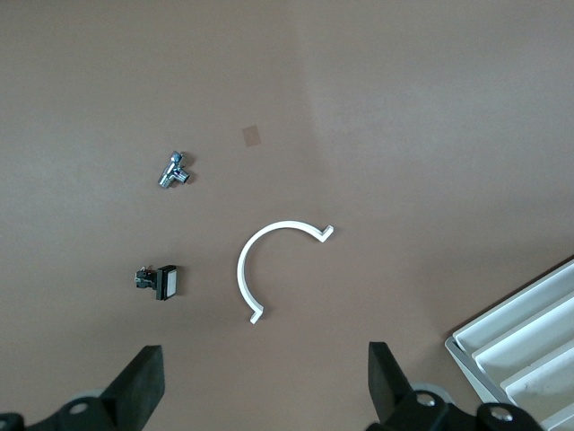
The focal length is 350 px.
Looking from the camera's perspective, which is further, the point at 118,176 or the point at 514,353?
the point at 118,176

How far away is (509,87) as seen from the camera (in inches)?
21.05

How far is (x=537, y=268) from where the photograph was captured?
0.560m

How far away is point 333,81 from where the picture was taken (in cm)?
53.7

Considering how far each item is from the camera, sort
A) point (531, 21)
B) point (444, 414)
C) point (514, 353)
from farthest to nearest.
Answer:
point (531, 21) → point (514, 353) → point (444, 414)

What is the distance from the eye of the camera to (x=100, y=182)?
0.556 m

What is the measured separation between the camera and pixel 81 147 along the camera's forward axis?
1.808 feet

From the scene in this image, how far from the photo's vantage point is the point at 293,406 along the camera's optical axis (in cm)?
58.8

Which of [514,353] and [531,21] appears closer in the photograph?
[514,353]

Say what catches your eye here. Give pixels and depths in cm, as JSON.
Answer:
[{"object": "white curved strip", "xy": [241, 268], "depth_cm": 55.0}, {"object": "small black switch", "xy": [160, 280], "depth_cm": 53.9}, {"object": "tiny metal fitting", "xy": [174, 169], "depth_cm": 54.0}]

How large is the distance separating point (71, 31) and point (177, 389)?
60.0 centimetres

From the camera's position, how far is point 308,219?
0.558m

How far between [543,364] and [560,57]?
451mm

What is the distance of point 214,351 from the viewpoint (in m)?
0.581

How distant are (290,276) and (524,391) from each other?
344 mm

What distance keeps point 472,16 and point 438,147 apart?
20.3 centimetres

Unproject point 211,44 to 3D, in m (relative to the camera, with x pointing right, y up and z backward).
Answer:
(-0.121, 0.270, -0.534)

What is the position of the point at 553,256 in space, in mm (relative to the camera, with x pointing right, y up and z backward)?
(428, -60, -558)
